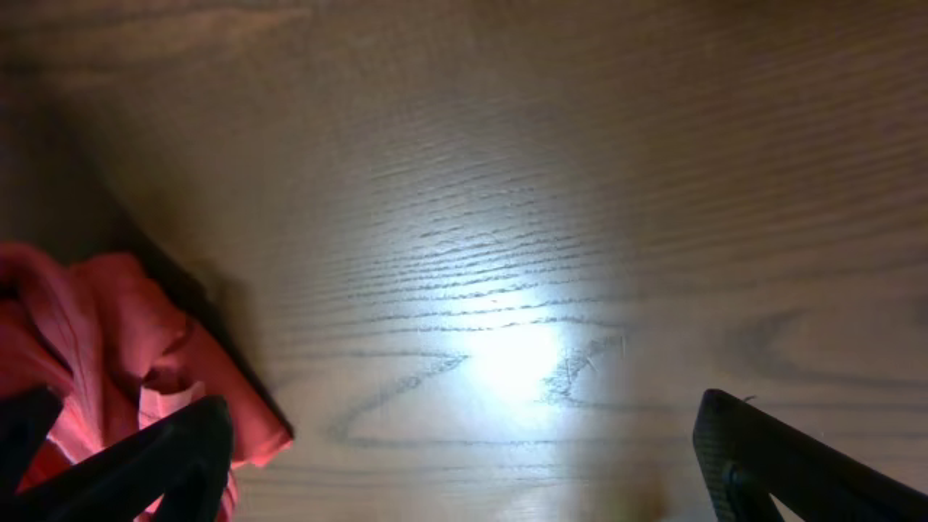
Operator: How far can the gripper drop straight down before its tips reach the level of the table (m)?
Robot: 0.142 m
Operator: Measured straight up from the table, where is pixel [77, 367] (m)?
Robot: 0.058 m
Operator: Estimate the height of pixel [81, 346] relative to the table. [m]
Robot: 0.053 m
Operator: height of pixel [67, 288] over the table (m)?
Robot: 0.046 m
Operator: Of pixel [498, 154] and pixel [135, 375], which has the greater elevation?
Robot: pixel [135, 375]
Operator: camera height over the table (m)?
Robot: 0.215 m
